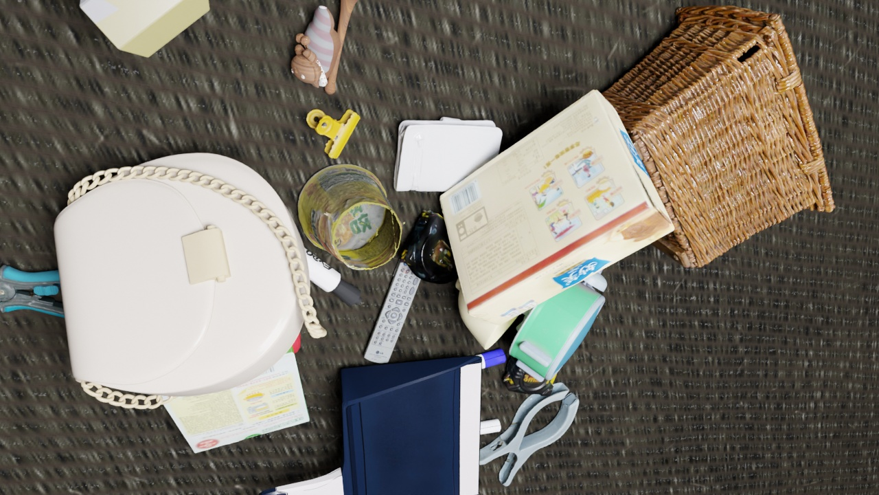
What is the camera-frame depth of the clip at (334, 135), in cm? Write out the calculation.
Opposite edges: (306, 119), (360, 119)
Actual span across the view: about 5.5 cm
Apparent span = 360 - 306 = 54 px
Focal length: about 630 px
Distance = focal length * actual span / apparent span = 630 * 5.5 / 54 = 64.2 cm
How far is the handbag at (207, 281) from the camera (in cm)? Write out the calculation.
Opposite edges: (63, 311), (303, 248)
Actual span across the view: about 22.6 cm
Apparent span = sqrt((303 - 63)^2 + (311 - 248)^2) = 248 px
Distance = focal length * actual span / apparent span = 630 * 22.6 / 248 = 57.4 cm
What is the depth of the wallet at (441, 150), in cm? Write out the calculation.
Opposite edges: (396, 151), (499, 151)
Actual span across the view: about 11.2 cm
Apparent span = 499 - 396 = 103 px
Distance = focal length * actual span / apparent span = 630 * 11.2 / 103 = 68.5 cm
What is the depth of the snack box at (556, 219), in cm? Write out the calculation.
Opposite edges: (453, 261), (642, 160)
Actual span across the view: about 21.4 cm
Apparent span = sqrt((642 - 453)^2 + (261 - 160)^2) = 214 px
Distance = focal length * actual span / apparent span = 630 * 21.4 / 214 = 63.0 cm
